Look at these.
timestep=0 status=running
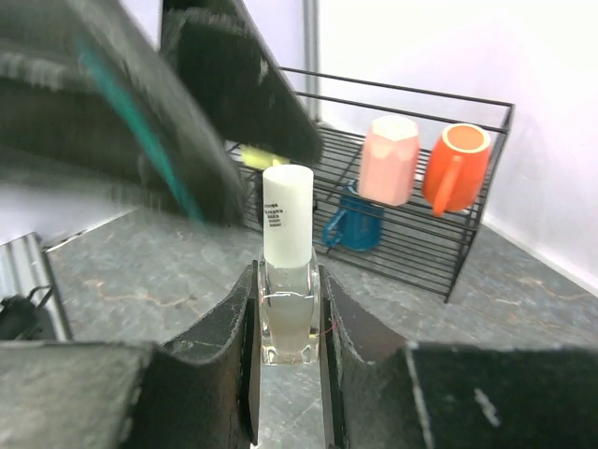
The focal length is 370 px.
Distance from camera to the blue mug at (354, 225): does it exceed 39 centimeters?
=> Yep
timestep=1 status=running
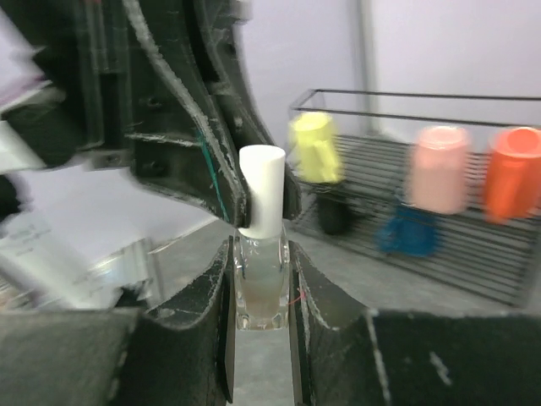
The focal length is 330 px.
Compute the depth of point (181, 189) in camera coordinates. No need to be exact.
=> 14 centimeters
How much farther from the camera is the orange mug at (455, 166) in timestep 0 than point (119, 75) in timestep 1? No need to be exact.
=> 32 centimeters
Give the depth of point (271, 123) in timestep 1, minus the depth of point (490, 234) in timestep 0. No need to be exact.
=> 19 centimeters
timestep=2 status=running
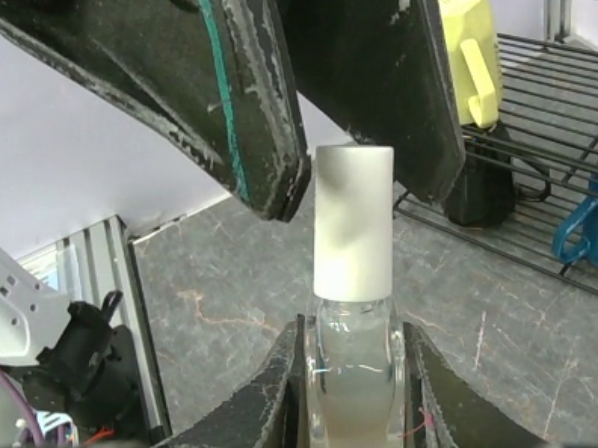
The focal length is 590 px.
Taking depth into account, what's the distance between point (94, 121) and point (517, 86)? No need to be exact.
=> 56 centimeters
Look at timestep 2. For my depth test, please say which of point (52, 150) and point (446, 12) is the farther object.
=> Point (52, 150)
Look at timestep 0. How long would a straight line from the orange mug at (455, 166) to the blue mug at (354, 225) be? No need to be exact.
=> 20 centimeters
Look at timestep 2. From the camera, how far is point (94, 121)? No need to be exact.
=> 78 centimeters
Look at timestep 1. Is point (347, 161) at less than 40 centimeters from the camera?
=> Nope
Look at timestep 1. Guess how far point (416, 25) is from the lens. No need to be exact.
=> 68 centimeters
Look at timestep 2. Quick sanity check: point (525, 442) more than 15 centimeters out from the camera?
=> Nope
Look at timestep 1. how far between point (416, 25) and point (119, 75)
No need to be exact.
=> 72 centimeters
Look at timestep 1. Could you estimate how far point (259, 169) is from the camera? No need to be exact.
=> 11 centimeters
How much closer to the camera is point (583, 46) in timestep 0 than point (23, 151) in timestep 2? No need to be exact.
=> 30 centimeters
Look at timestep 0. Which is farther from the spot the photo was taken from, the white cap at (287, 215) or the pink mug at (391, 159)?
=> The pink mug
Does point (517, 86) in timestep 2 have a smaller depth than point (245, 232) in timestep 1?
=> Nope
